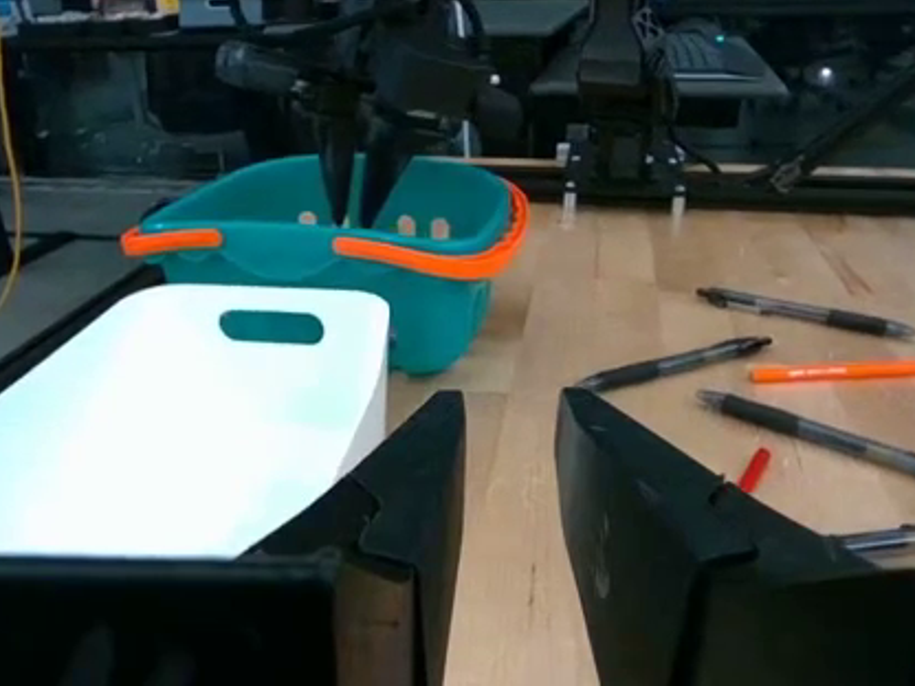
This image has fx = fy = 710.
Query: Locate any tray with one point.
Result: (135, 443)
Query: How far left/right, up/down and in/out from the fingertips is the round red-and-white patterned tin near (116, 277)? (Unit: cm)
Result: Not found
